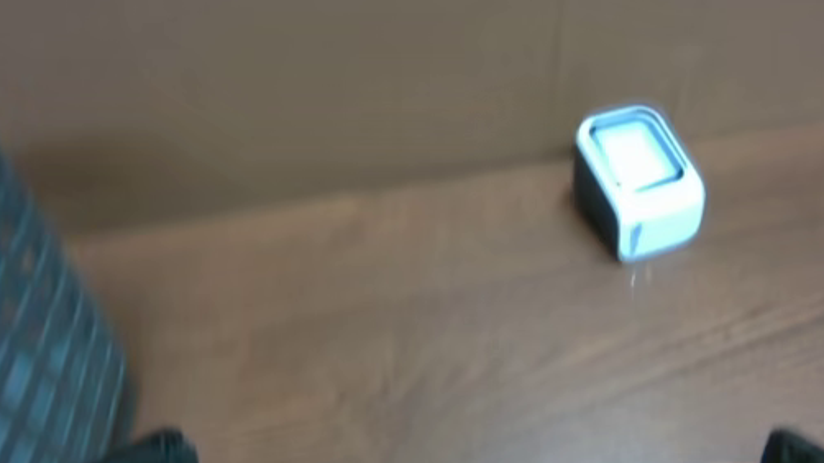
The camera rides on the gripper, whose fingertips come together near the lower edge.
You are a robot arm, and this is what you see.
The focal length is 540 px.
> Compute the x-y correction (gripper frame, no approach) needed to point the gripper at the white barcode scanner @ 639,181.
right by 0.156 m / down by 0.070 m
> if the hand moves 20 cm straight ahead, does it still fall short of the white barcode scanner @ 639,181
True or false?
true
